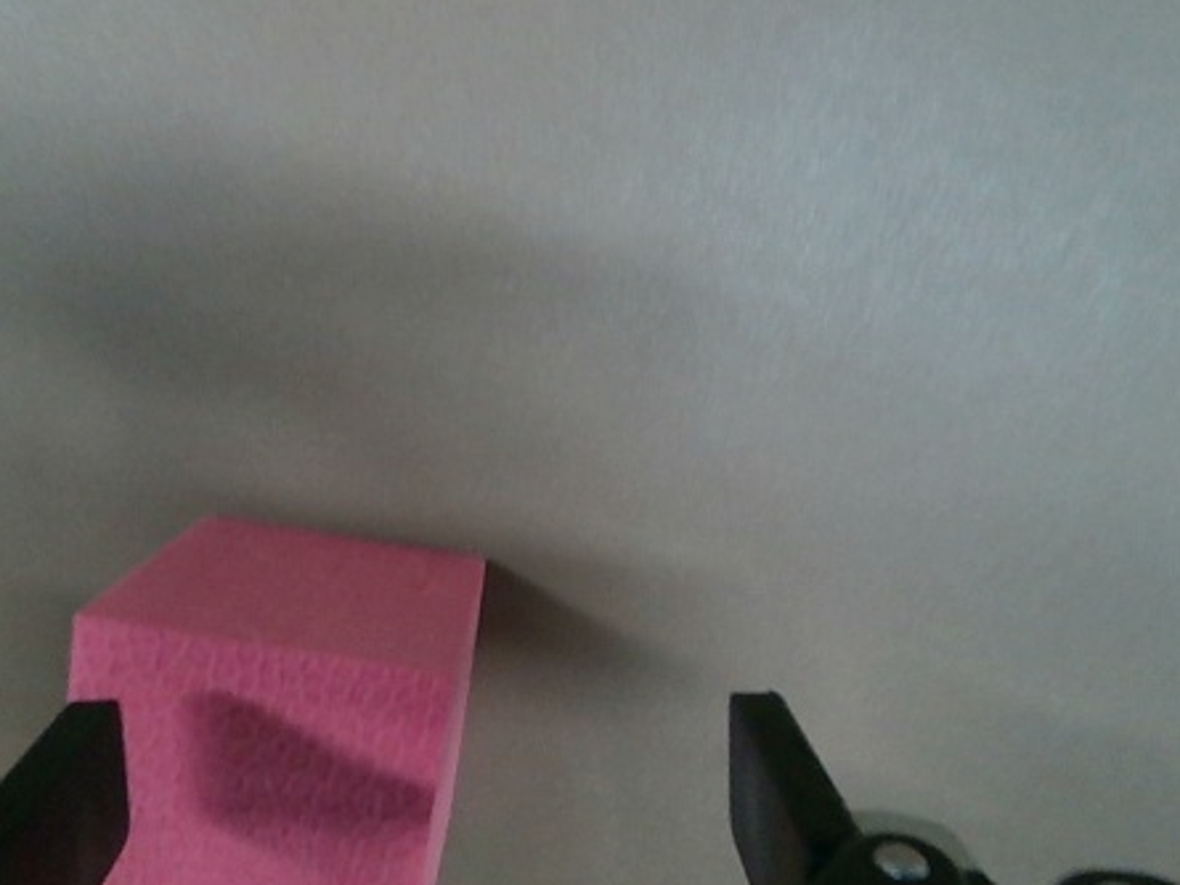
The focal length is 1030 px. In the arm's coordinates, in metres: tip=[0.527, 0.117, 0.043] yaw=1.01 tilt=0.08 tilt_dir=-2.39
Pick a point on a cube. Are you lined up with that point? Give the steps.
Cube: pixel (282, 759)
Going straight down, the gripper lands at: (429, 708)
Gap right in the image ≈ -0.022 m
Gap up in the image ≈ -0.004 m
Image right, in the arm's axes = (cos(yaw), sin(yaw)) = (cos(1.01), sin(1.01)) = (0.532, 0.847)
Image up, in the arm's axes = (-sin(yaw), cos(yaw)) = (-0.847, 0.532)
Move = gap right * image right + gap up * image up = -0.022 * (0.532, 0.847) + (-0.004) * (-0.847, 0.532) = (-0.008, -0.021) m
New position = tip + move = (0.527, 0.117) + (-0.008, -0.021) = (0.519, 0.096) m
Distance to move = sqrt((-0.008)^2 + (-0.021)^2) = 0.022 m
Lined up (within 0.02 m)? 0.022 >= 0.02, so no
